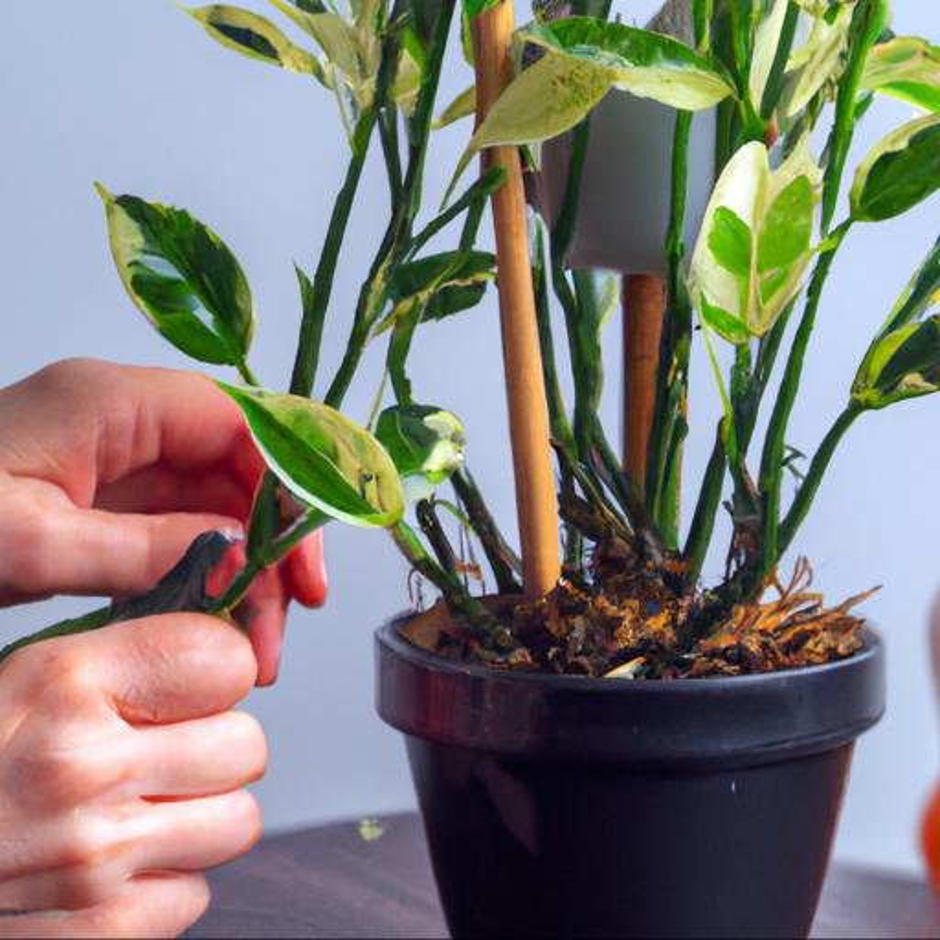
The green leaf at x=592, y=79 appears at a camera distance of 499 mm.
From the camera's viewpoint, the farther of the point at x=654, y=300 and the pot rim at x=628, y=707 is the point at x=654, y=300.
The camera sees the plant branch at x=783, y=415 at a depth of 546 mm.
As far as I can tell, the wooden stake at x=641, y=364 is 589 mm from the camera.
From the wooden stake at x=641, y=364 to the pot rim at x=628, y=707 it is 123 mm.
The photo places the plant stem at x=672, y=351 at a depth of 557 mm.
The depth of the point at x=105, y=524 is 612 mm.
